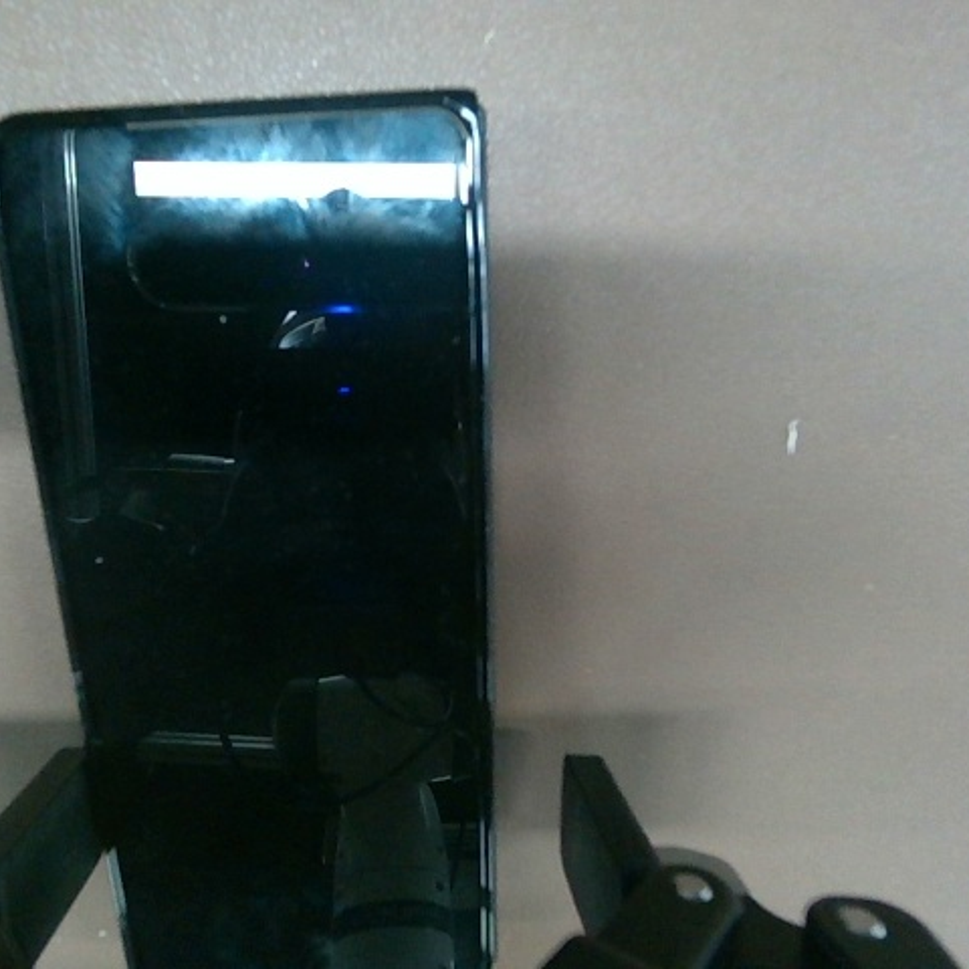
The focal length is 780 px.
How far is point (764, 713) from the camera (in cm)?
15.1
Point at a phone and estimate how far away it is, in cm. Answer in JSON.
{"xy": [245, 283], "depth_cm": 11.5}
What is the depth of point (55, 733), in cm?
14.6
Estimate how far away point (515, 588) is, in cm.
14.1
